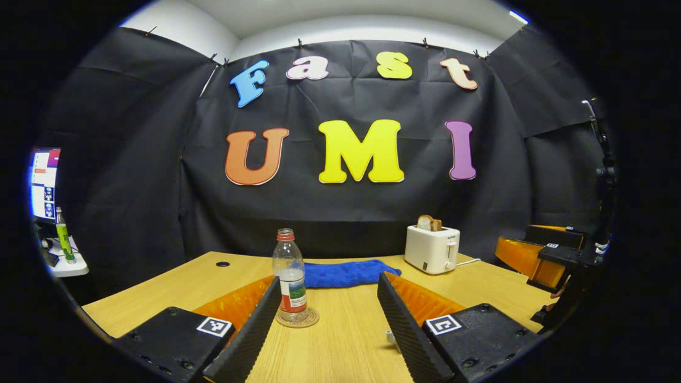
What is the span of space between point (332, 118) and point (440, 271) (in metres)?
0.746

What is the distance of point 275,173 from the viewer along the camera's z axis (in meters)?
0.732

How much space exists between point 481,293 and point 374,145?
2.208 feet

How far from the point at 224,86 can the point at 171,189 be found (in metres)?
0.686

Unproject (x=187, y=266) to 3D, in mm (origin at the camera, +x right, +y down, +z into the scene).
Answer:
(-514, 284, 459)

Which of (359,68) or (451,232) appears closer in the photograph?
(451,232)

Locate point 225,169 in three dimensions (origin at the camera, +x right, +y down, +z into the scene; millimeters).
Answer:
(-492, -108, 729)

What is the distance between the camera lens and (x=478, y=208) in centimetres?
69.4

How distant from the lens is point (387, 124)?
742mm

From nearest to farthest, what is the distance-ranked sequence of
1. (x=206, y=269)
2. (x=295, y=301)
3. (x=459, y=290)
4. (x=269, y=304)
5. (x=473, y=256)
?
(x=269, y=304) < (x=295, y=301) < (x=459, y=290) < (x=206, y=269) < (x=473, y=256)

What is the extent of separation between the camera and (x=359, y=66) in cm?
78.4

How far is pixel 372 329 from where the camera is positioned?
269 millimetres

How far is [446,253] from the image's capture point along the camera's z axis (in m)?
0.480

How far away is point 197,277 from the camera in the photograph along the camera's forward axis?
15.95 inches

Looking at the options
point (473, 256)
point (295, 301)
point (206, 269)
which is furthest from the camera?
point (473, 256)

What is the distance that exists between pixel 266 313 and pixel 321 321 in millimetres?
286

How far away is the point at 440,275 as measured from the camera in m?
0.481

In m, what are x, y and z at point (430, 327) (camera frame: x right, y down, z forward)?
(0.041, 0.069, 0.060)

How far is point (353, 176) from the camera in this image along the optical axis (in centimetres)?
72.5

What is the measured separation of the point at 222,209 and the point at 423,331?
0.835 meters

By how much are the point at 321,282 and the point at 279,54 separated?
4.156 ft

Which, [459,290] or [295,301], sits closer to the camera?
[295,301]

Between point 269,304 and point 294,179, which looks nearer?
point 269,304
